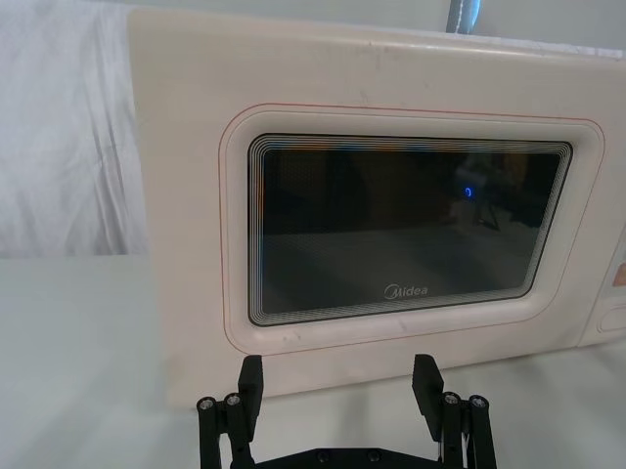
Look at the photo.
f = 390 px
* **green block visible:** N
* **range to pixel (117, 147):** 521 mm
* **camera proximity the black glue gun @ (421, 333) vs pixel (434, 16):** not found
